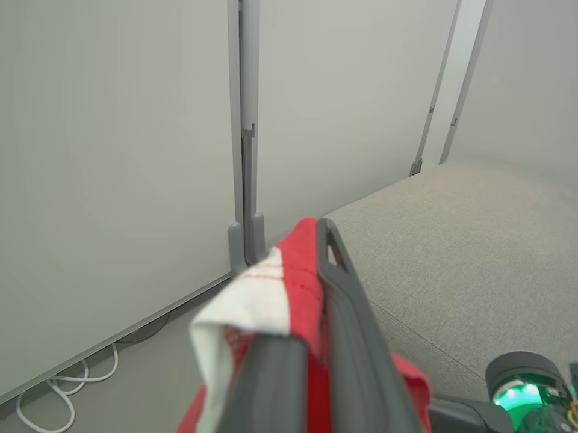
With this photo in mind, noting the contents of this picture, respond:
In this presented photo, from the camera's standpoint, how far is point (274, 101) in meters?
0.746

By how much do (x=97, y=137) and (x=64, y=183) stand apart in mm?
93

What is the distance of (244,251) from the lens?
0.936m

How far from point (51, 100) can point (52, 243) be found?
24.2cm

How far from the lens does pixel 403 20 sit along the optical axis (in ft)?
3.112

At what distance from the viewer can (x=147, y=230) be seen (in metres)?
0.660

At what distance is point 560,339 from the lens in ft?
1.190

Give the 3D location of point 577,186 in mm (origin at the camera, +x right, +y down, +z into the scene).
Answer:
(1114, -116, 981)

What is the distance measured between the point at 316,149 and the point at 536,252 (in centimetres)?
64.3

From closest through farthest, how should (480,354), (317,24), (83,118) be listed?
1. (480,354)
2. (83,118)
3. (317,24)

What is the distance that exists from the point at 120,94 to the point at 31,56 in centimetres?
12.1

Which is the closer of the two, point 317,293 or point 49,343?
point 317,293

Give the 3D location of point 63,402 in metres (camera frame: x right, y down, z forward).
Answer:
(-0.469, 0.389, 0.646)

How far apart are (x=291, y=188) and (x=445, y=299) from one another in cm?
59.4

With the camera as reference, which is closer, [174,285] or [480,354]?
[480,354]

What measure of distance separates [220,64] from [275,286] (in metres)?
0.654

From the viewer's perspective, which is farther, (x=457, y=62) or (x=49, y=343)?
(x=457, y=62)

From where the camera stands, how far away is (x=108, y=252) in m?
0.622

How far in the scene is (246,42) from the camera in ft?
2.080

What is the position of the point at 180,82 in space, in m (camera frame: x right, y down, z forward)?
(-0.208, -0.259, 0.580)

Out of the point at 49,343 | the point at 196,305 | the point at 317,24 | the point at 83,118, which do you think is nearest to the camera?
the point at 83,118

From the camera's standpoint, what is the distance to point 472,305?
16.26 inches

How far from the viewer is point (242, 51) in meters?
0.640
